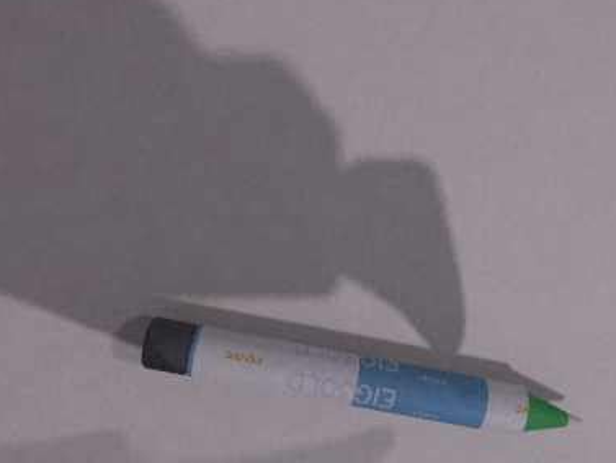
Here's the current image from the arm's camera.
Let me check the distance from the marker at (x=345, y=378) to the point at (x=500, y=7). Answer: 106 millimeters
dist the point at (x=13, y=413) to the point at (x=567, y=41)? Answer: 191 millimeters
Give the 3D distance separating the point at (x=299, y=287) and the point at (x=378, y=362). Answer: 31 millimeters
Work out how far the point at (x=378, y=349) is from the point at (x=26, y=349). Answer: 104 millimeters
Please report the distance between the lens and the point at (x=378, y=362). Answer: 183 millimeters
